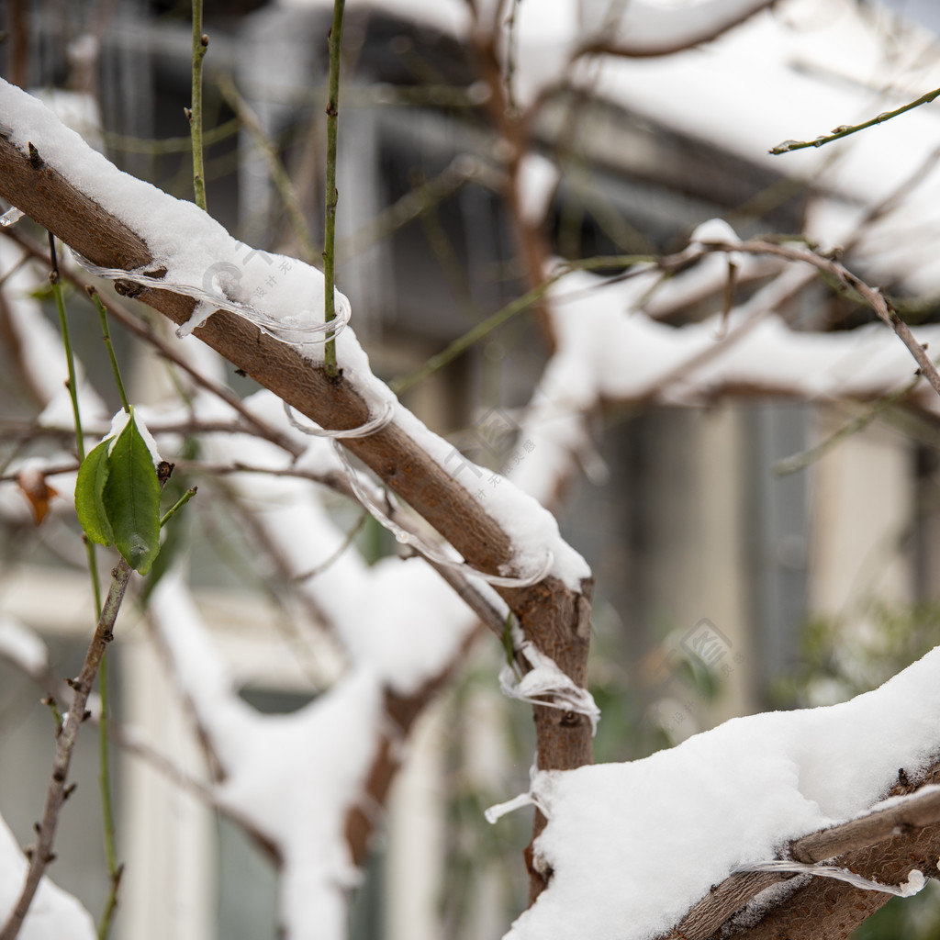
Looking at this photo, what's the depth of the frayed plastic string at (230, 306)?
Answer:
0.540 m
Camera-to-green leaf at (132, 499) range?
Answer:
0.533 m
depth from camera for the spot at (764, 802)
Answer:
0.546 m
Guess how far the spot at (868, 781) is from the lens.
Answer:
0.543 m
Estimate depth: the spot at (50, 128).
Answer:
0.549 m
I'd like the distance from the camera to the spot at (35, 117).
Answer:
0.549 m
Estimate the distance that separates the green leaf at (132, 499) and the frayed plastic string at (230, 306).
Answer:
0.077 m
